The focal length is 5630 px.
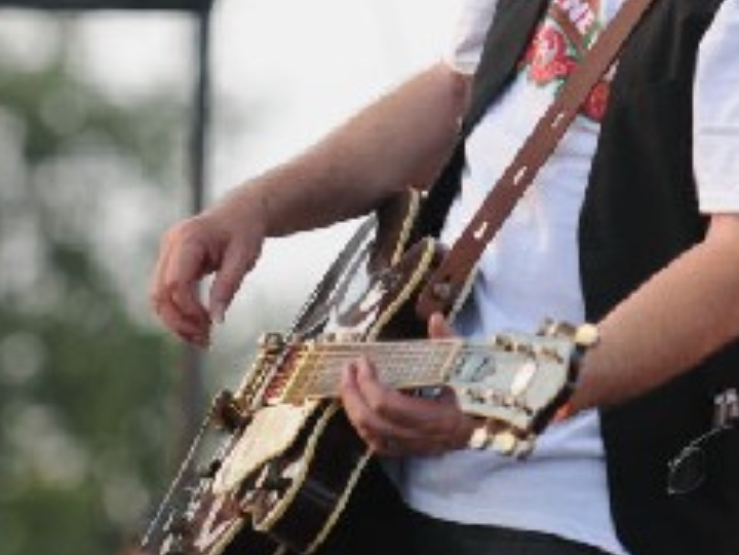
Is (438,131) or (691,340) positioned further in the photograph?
(438,131)

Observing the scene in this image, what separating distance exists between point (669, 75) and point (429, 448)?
1.90ft

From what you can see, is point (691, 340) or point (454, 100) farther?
point (454, 100)

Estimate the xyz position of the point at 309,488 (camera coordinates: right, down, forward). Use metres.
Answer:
(-0.07, 0.25, 6.72)

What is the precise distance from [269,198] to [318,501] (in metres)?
0.84

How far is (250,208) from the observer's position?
7465mm

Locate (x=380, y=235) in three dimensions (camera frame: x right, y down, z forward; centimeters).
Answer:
(1, -5, 733)

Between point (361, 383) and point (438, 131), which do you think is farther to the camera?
point (438, 131)

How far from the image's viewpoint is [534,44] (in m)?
7.01

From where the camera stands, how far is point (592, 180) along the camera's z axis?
668 cm

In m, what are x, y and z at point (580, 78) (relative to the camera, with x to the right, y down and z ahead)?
(0.25, -0.24, 6.73)

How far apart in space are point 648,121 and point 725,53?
5.9 inches

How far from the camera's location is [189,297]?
732cm

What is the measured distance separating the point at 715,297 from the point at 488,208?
537 mm

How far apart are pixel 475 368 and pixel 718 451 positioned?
477 mm

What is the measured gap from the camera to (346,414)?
6.66 m

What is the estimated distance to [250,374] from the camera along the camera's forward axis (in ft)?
24.2

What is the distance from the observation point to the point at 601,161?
666 centimetres

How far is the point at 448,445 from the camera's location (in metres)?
6.24

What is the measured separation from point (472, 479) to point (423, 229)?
2.07ft

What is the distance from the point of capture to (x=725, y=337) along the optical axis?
630 centimetres
